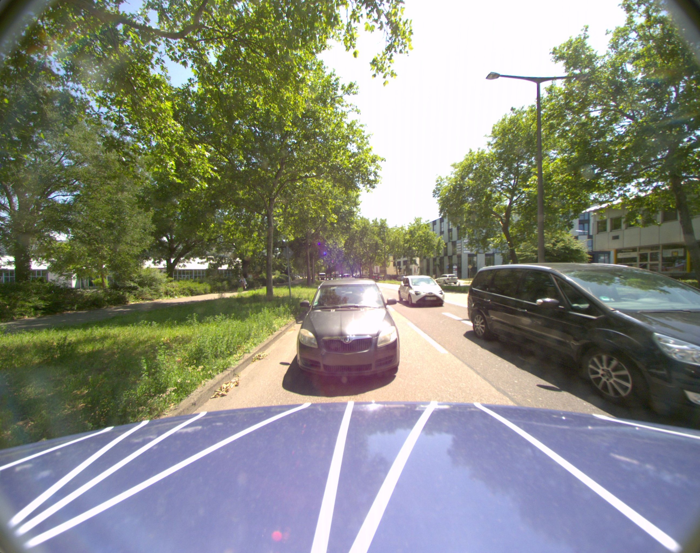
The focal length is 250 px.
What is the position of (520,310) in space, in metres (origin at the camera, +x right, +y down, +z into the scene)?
(2.81, 0.52, 4.09)

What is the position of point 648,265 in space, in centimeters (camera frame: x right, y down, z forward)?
(2944, -140, 2433)

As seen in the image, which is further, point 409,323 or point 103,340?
point 409,323

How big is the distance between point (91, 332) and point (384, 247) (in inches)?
2004

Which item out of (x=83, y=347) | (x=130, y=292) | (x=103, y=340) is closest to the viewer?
(x=83, y=347)

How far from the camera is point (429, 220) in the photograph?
6637 cm

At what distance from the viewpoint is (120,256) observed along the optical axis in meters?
14.1

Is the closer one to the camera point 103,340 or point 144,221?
point 103,340

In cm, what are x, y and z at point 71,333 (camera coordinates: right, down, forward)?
(-765, 149, 673)

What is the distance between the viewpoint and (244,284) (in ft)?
80.6

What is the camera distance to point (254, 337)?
18.2 feet

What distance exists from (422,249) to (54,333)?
55.4 metres

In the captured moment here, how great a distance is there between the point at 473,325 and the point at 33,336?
11.0m

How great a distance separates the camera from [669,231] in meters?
22.0

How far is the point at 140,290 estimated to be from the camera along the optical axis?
14504 millimetres

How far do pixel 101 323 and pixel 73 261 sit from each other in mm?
12063

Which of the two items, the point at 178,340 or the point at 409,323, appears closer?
the point at 178,340

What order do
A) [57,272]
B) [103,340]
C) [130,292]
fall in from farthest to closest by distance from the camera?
[57,272]
[130,292]
[103,340]

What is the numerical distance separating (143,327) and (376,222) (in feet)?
173

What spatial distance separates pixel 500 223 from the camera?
31473 mm

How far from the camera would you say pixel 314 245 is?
38116mm

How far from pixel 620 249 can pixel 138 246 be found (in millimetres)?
43235

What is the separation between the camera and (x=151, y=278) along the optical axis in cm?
1561
